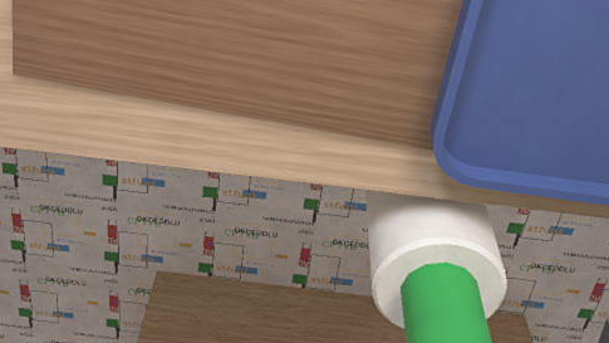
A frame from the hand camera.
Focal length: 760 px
**hmm, the surface at (x=200, y=33)... left of my hand or right?
1. right
2. left**
2. left

**Question for the scene: gripper goes 50 centimetres ahead in its facing direction — is the surface at (x=393, y=94) still beyond it?
1. Yes
2. No**
2. No

**What's the distance to the surface at (x=200, y=33) from the camera position?
1. 45 centimetres
2. 9 centimetres
3. 4 centimetres
4. 21 centimetres**
1. 45 centimetres

**How far does the surface at (x=393, y=94) sit to either side of the jaws?
1. left 7 centimetres
2. right 7 centimetres**
2. right 7 centimetres

